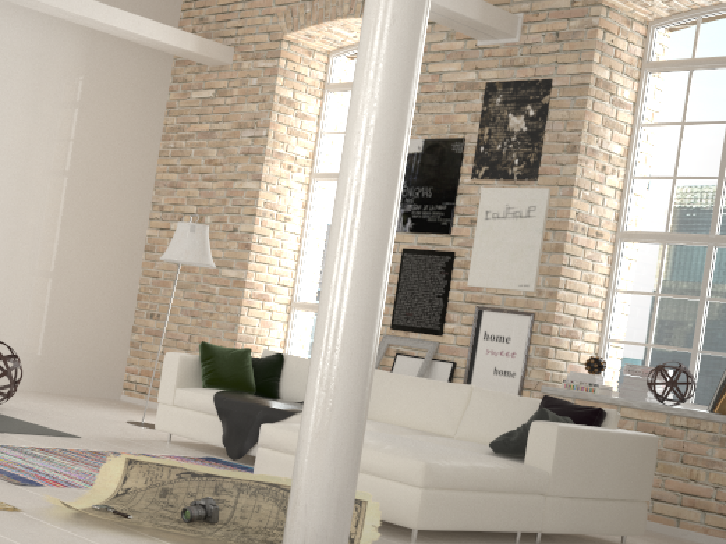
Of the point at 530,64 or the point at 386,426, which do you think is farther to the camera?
the point at 530,64

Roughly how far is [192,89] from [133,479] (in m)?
7.24

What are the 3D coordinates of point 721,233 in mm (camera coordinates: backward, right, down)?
(-9802, 2490, -273)

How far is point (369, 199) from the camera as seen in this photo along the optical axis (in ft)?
15.5

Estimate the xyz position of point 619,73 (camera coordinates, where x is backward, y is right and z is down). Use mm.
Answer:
(-10120, 1863, -1495)

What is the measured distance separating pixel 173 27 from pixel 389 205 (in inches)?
344

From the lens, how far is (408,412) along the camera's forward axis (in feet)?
28.5

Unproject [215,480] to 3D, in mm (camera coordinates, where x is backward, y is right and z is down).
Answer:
(-6058, -705, 1020)

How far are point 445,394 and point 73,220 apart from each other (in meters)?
5.03

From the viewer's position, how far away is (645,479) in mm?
7862

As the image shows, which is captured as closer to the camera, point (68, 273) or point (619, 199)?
point (619, 199)

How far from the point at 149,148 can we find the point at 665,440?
19.9 feet

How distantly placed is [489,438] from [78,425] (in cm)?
310

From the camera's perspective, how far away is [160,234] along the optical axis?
1268 cm

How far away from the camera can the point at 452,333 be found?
10.3 m

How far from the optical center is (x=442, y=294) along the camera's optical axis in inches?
407

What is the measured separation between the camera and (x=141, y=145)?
12698 millimetres

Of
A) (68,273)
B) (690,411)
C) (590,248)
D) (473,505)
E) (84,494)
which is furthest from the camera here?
(68,273)

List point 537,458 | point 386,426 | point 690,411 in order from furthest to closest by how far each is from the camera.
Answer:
point 690,411 > point 386,426 > point 537,458

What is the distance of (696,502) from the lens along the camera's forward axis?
887cm

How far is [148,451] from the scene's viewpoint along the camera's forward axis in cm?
834

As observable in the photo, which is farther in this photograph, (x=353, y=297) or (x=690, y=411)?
(x=690, y=411)

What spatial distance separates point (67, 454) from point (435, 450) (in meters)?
2.22
